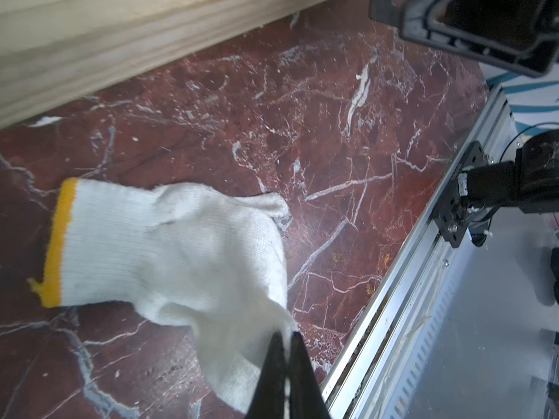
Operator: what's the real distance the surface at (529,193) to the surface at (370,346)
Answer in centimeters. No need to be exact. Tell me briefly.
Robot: 27 centimetres
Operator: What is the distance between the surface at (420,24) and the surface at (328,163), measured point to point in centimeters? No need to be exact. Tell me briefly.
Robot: Estimated: 15 centimetres.
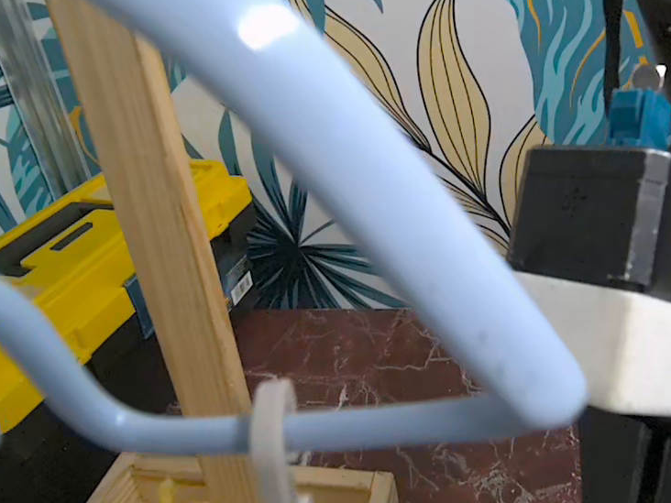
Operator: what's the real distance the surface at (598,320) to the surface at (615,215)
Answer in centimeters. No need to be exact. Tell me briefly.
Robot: 2 centimetres
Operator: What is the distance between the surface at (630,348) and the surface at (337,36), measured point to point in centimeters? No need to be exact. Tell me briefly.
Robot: Estimated: 60 centimetres.
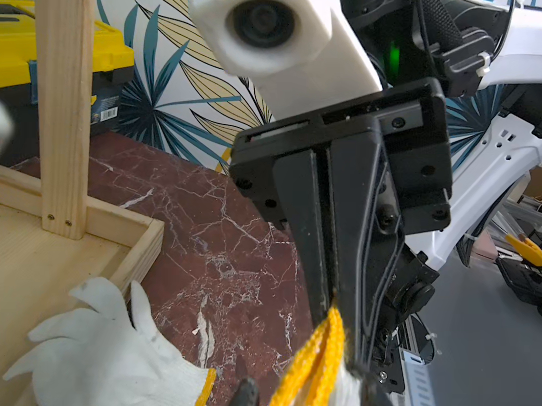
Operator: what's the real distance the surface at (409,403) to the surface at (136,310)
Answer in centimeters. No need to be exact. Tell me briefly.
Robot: 36 centimetres
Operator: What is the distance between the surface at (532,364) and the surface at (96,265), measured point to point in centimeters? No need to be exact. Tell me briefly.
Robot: Estimated: 70 centimetres.
